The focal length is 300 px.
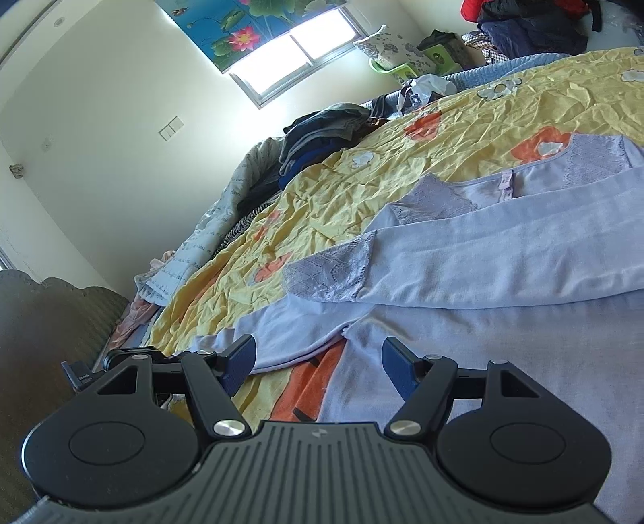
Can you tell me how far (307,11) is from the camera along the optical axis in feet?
5.639

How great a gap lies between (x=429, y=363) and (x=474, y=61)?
263.4 cm

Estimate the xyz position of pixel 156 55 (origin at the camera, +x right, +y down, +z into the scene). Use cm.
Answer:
(-118.6, -158.0, 155.0)

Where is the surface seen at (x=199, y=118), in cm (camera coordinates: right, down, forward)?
(-84.4, -108.2, 183.4)

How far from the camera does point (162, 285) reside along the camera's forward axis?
3.334 ft

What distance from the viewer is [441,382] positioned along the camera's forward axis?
0.250 feet

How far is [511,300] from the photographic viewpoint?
0.162 metres

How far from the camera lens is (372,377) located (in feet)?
0.671

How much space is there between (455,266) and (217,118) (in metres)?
2.144

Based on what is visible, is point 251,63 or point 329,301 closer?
point 329,301

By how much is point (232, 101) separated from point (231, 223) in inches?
52.92

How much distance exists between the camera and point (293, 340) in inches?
11.40

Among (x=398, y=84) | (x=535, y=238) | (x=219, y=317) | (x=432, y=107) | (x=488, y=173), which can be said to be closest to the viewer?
(x=535, y=238)

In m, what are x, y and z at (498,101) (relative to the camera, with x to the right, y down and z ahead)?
(0.315, -0.293, 0.392)

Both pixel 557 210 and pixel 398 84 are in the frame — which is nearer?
pixel 557 210

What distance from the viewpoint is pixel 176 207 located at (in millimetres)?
1993

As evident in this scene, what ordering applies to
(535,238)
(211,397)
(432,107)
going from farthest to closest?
(432,107), (535,238), (211,397)

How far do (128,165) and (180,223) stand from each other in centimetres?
60.8

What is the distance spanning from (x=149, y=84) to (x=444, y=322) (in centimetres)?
237.9

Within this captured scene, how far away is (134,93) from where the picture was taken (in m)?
1.606

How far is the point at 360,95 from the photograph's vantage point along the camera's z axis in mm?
2075

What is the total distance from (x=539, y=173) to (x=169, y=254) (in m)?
1.666
